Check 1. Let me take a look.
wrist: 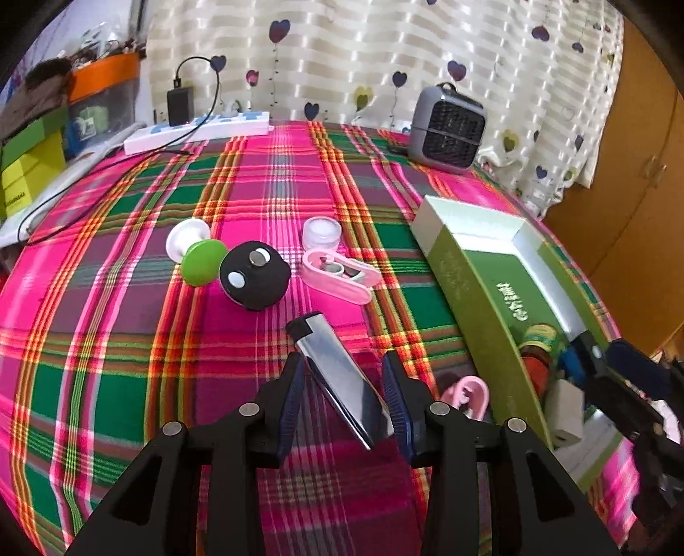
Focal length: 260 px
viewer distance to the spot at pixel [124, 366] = 10.7 centimetres
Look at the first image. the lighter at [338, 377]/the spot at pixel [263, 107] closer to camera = the lighter at [338, 377]
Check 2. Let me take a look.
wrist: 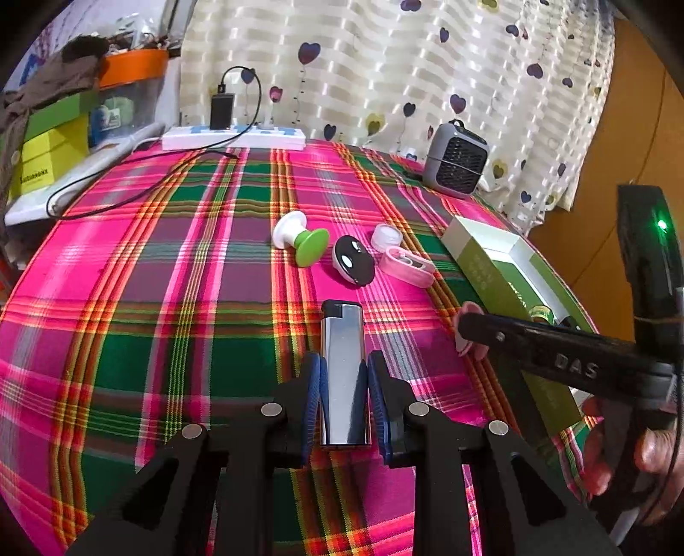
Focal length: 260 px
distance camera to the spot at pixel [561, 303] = 25.1 centimetres
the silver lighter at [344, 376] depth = 11.5 centimetres
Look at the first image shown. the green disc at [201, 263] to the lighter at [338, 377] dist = 9.9 centimetres
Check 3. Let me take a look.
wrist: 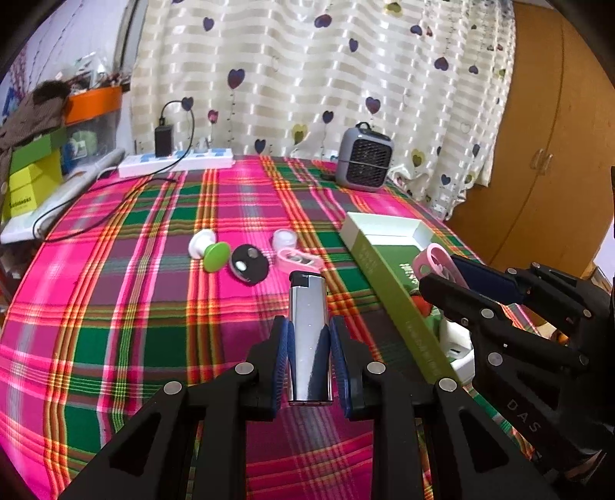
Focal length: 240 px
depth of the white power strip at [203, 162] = 42.0 centimetres
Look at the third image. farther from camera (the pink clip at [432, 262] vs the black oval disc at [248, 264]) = the black oval disc
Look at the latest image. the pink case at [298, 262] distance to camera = 24.3 centimetres
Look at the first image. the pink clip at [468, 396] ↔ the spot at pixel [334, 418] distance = 7.3 centimetres
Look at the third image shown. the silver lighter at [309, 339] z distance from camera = 11.3 centimetres
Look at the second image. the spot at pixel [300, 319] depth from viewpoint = 16.5 centimetres
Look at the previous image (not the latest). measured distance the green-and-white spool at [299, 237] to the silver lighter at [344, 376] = 10.7 centimetres
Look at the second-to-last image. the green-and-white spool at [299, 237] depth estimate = 18.2 centimetres
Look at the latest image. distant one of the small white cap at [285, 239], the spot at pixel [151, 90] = the spot at pixel [151, 90]
